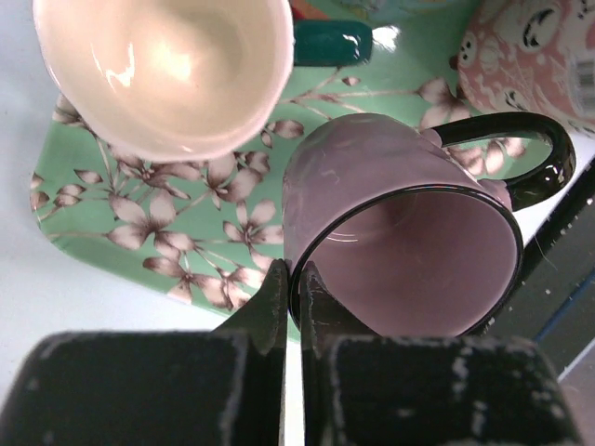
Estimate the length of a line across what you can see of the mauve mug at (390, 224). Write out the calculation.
Real size ≈ 8.7 cm
Edges: (284, 225), (517, 224)
Apparent size = √((517 − 284)² + (225 − 224)²) = 233 px
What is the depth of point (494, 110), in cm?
23.1
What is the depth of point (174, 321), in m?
0.30
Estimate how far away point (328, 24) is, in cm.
13.9
